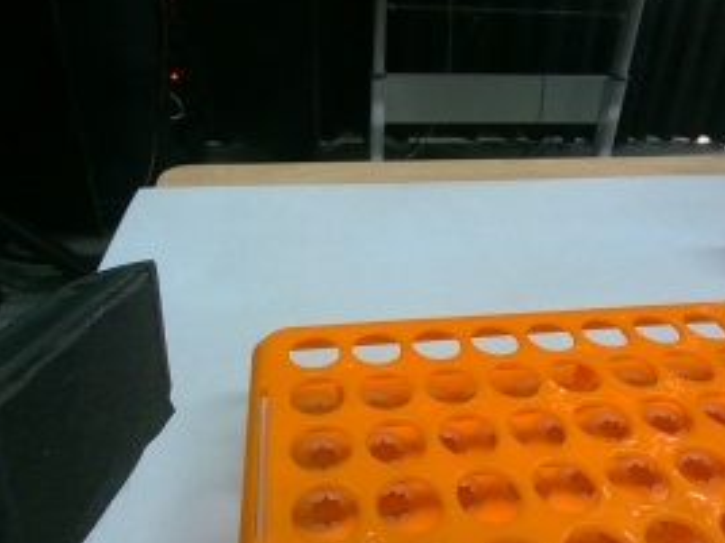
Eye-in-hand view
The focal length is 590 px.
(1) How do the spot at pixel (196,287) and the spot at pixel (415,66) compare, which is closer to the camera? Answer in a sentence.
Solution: In this photo, of the spot at pixel (196,287) and the spot at pixel (415,66), the one closer to the camera is the spot at pixel (196,287).
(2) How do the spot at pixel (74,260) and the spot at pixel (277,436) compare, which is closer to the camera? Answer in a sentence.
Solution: In this photo, of the spot at pixel (74,260) and the spot at pixel (277,436), the one closer to the camera is the spot at pixel (277,436).
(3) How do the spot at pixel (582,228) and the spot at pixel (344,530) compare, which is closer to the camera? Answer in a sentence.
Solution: In this photo, of the spot at pixel (582,228) and the spot at pixel (344,530), the one closer to the camera is the spot at pixel (344,530).
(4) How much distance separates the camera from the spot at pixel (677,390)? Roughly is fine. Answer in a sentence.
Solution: Along the camera's viewing axis, the spot at pixel (677,390) is 20 centimetres out.
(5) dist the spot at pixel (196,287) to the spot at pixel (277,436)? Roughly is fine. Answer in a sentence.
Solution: Measured point to point, the spot at pixel (196,287) and the spot at pixel (277,436) are 18 centimetres apart.
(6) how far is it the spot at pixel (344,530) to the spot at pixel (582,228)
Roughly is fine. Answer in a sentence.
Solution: In the real scene, the spot at pixel (344,530) and the spot at pixel (582,228) are separated by 32 centimetres, point to point.
